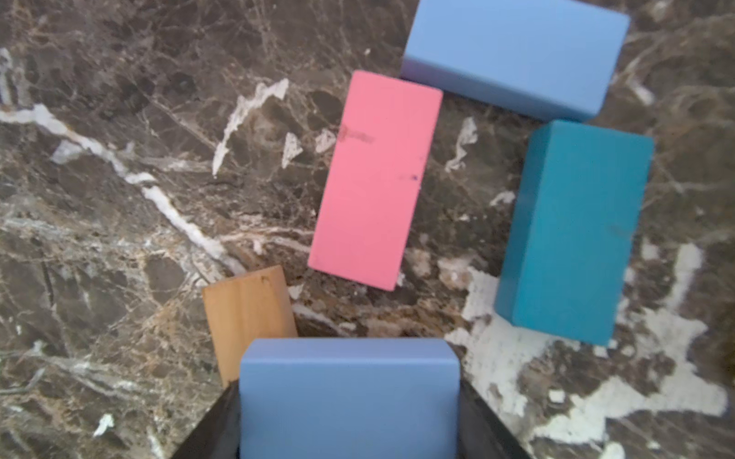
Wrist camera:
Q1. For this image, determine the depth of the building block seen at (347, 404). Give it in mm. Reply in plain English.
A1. I'd estimate 85mm.

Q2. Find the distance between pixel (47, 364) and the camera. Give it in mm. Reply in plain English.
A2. Depth: 116mm.

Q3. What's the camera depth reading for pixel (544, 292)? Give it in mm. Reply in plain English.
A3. Depth: 98mm.

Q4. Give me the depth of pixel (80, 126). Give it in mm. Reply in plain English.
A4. Pixel (80, 126) sits about 112mm away.

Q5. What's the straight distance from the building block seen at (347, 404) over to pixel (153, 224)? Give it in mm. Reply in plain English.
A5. That's roughly 94mm.

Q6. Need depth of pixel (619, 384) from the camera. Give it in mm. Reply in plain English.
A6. Close to 113mm.

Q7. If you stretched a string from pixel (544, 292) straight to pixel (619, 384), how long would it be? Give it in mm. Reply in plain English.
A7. ~49mm

